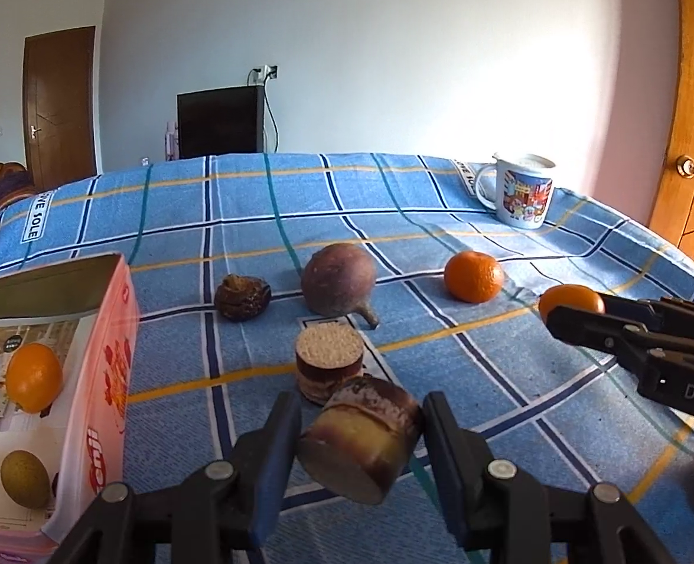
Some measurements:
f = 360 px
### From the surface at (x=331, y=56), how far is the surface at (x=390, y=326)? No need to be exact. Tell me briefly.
That's roughly 151 centimetres.

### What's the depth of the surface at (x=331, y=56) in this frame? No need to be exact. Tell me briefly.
Depth: 135 centimetres.

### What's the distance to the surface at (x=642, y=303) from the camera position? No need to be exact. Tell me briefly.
The surface at (x=642, y=303) sits about 15 centimetres away.

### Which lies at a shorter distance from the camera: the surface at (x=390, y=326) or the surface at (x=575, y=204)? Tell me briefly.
The surface at (x=390, y=326) is in front.

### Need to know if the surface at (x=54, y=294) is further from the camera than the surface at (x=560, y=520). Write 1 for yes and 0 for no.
1

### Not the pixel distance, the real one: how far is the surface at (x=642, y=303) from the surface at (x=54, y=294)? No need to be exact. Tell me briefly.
Just about 39 centimetres.

